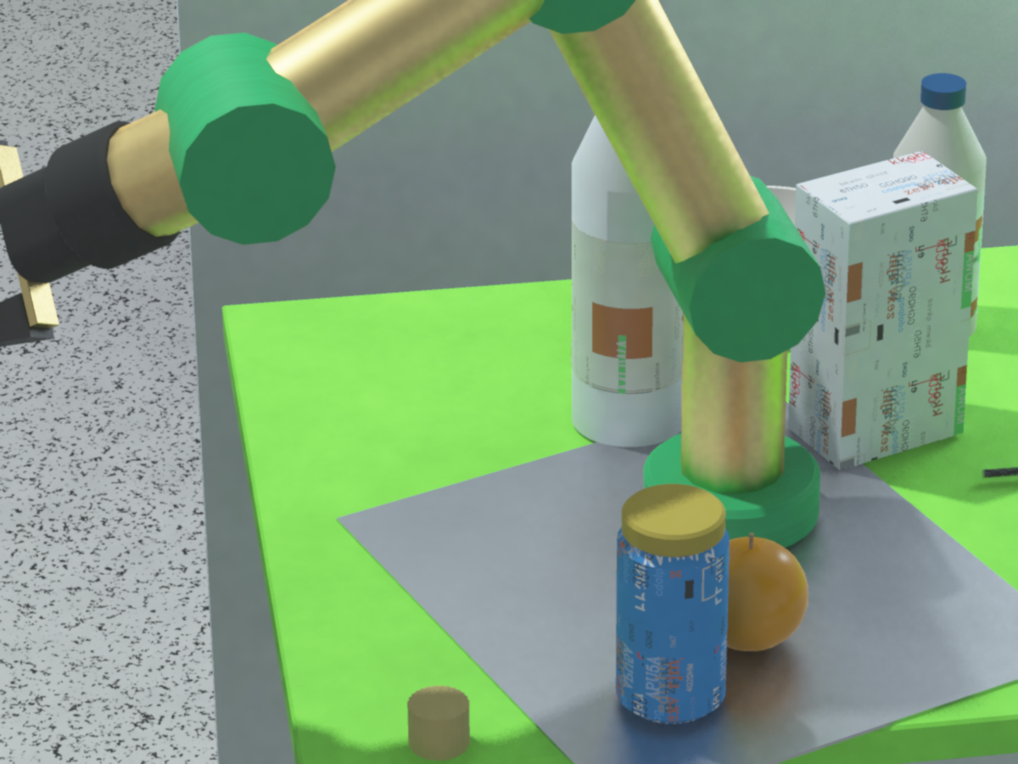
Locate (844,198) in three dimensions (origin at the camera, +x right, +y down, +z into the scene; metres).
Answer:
(0.211, -0.115, 2.467)

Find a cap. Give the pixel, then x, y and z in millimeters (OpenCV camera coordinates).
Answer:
(439, 722), at (-40, 195, 2245)

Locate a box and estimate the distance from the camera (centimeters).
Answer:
(885,309), 248.4 centimeters

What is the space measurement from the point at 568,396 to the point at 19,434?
1.63 m

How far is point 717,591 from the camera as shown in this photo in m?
2.25

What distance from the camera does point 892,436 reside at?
253.7 cm

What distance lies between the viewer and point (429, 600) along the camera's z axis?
2399 millimetres

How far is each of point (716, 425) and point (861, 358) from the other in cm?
13.0

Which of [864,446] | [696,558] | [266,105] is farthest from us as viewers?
[864,446]

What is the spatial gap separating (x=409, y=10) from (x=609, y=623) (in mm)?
422

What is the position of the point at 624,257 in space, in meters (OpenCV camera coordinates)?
(0.073, -0.079, 2.486)

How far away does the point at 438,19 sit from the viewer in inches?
85.76

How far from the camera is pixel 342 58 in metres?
2.15

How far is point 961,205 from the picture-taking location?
2.48 metres

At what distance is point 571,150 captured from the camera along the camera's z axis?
292.6cm

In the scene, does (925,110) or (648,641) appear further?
(925,110)

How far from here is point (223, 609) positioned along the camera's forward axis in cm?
308.3

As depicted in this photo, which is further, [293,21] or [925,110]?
[293,21]

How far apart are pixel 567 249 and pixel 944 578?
24.97 inches
